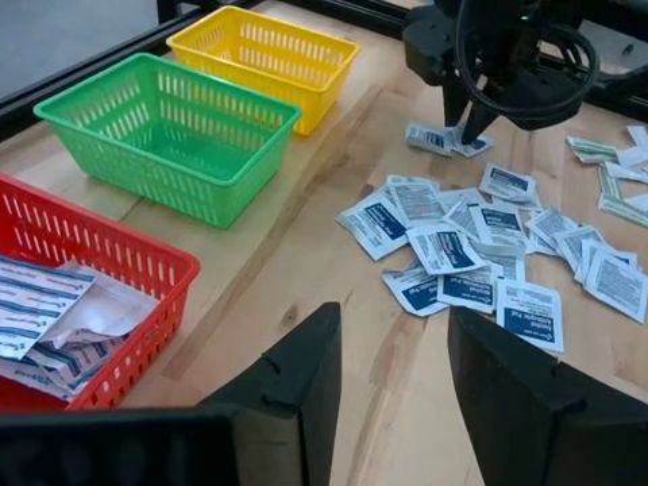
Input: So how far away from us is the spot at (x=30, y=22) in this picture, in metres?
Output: 2.31 metres.
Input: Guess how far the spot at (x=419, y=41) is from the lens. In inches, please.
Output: 14 inches.
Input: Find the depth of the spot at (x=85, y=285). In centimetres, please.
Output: 26 centimetres.
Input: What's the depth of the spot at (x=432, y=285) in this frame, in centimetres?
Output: 31 centimetres.
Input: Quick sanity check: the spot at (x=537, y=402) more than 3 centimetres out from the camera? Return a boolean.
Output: True
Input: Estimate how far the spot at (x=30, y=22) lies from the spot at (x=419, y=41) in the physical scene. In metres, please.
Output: 2.66 metres.
